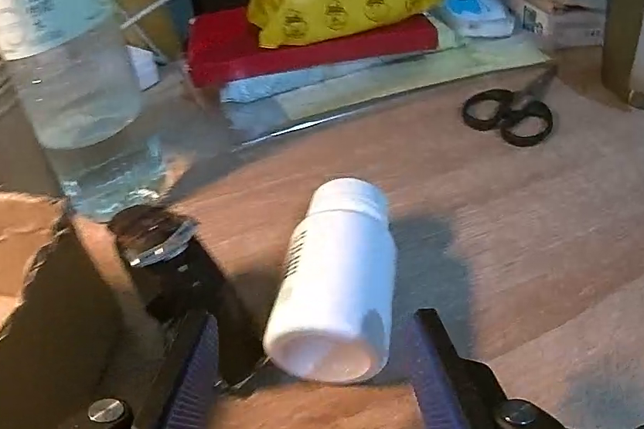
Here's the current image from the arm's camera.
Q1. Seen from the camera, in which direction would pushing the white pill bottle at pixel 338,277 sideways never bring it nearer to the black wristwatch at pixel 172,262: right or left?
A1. right

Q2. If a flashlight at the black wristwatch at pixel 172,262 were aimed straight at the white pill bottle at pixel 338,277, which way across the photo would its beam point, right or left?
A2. right

